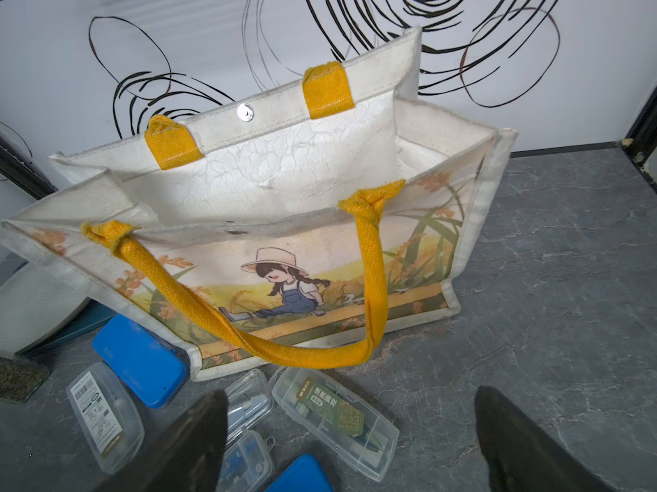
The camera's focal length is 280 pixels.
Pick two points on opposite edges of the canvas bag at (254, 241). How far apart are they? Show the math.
Actual size ~ 32.0 cm
Edge pixels: (92, 297), (509, 153)
Size in the image = sqrt((509 - 92)**2 + (297 - 153)**2) = 441 px
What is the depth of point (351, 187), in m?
0.280
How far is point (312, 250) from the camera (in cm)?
22.0
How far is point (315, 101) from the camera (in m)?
0.235
